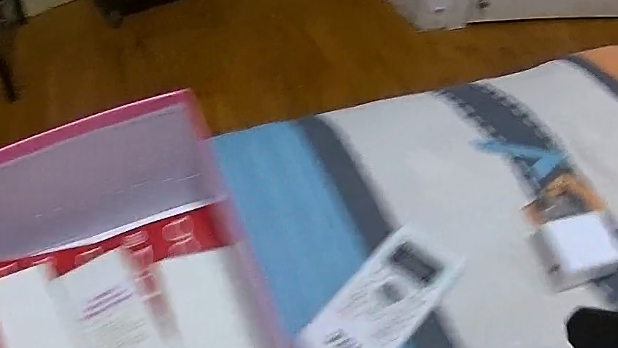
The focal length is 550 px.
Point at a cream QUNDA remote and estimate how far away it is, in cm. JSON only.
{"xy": [368, 320], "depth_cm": 34.6}
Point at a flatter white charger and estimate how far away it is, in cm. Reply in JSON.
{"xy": [579, 248], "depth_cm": 37.2}
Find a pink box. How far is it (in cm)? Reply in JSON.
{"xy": [113, 168], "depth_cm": 35.6}
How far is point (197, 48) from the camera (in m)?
1.28
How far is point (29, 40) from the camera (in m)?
1.30
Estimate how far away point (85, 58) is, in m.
1.25
